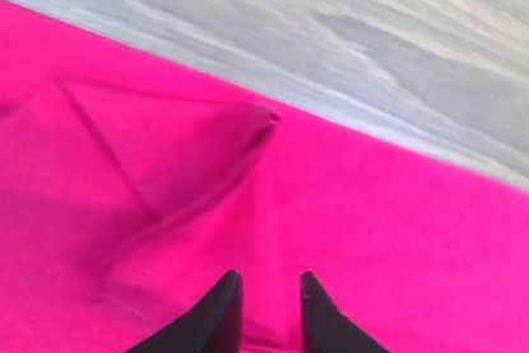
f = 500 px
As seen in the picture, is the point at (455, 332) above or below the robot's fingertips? Below.
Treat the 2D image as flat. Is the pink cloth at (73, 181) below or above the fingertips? Above.
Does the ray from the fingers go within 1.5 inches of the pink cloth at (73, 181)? Nope.
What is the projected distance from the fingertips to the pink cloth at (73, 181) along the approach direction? About 0.05 metres.
